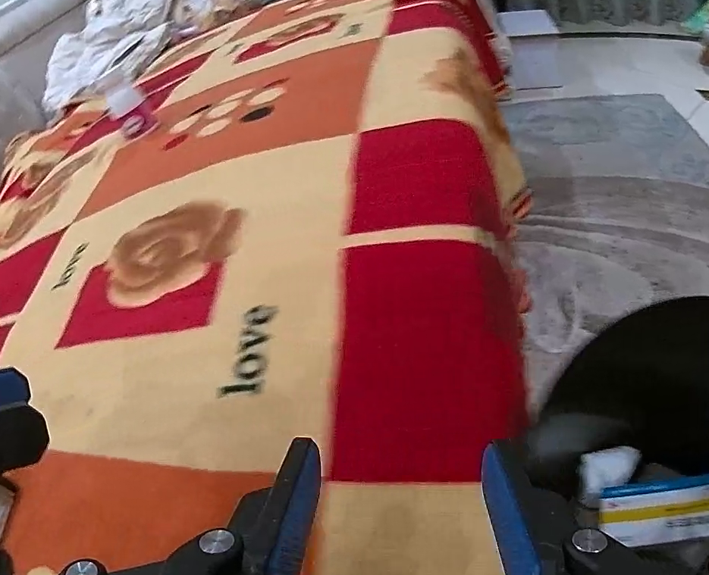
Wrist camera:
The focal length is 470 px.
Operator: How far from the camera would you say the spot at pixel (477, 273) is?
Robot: I'd estimate 9.1 inches.
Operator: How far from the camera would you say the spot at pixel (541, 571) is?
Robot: I'd estimate 2.6 inches.
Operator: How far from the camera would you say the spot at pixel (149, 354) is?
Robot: I'd estimate 10.4 inches.
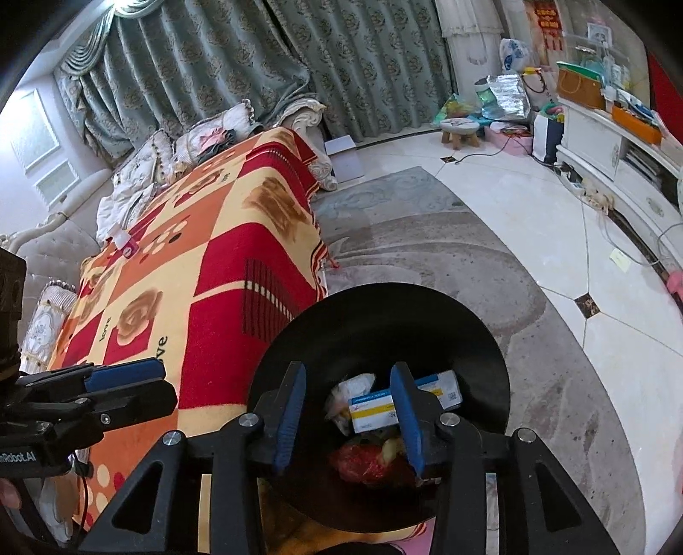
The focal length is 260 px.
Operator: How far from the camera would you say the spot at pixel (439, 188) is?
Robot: I'd estimate 43.7 inches.
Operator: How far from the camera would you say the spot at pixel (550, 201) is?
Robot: I'd estimate 34.3 inches.
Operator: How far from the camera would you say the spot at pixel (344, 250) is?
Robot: I'd estimate 39.9 inches.
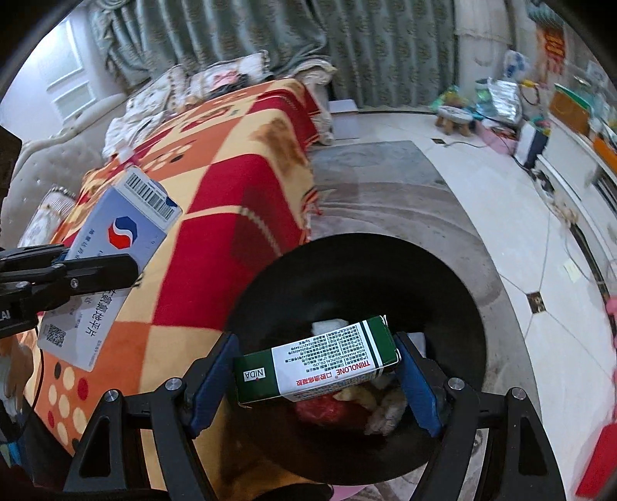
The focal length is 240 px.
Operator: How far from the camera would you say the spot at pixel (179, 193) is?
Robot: I'd estimate 11.7 inches.
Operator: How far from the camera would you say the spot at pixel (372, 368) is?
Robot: I'd estimate 3.5 inches.
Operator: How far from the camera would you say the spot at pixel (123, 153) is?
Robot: I'd estimate 16.5 inches.
